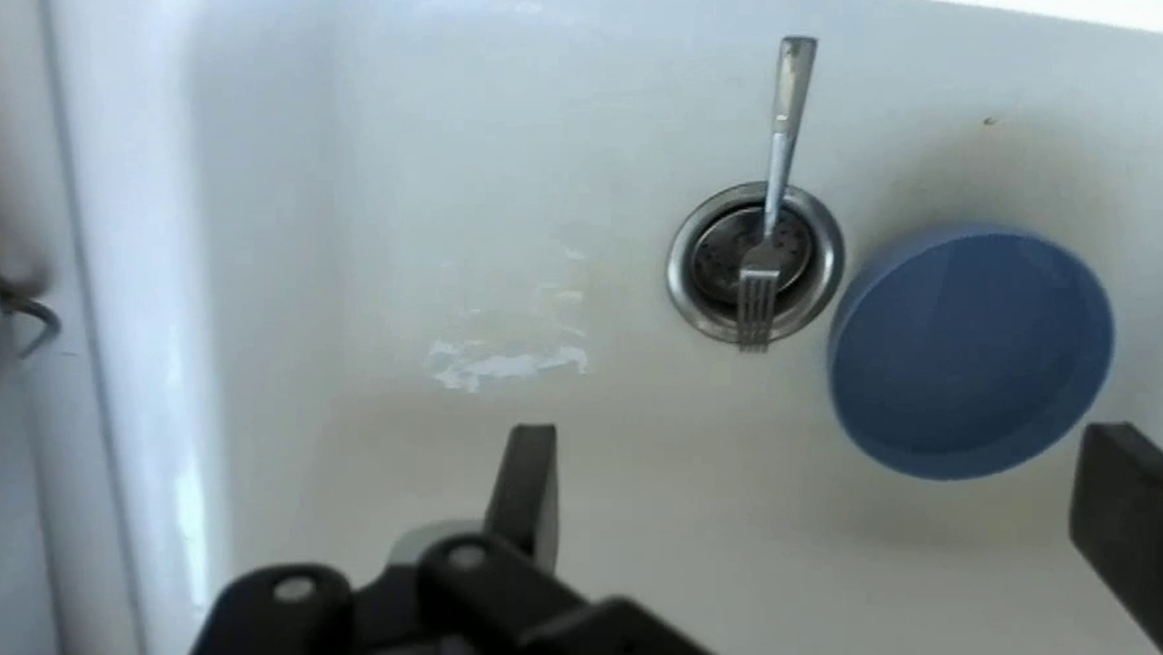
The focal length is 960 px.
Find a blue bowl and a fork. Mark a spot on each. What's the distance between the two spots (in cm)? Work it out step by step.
Blue bowl: pixel (967, 354), depth ≈ 64.5 cm
Fork: pixel (777, 184), depth ≈ 60.6 cm
Difference across the image ≈ 17.1 cm
Depth difference = 64.5 - 60.6 = 3.9 cm
Distance = √(difference across the image² + depth difference²) = √(17.1² + 3.9²) = 17.5 cm
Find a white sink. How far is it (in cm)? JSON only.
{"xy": [476, 195], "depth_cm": 57.5}
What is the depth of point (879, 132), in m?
0.593
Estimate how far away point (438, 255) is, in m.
0.589
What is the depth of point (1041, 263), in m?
0.592
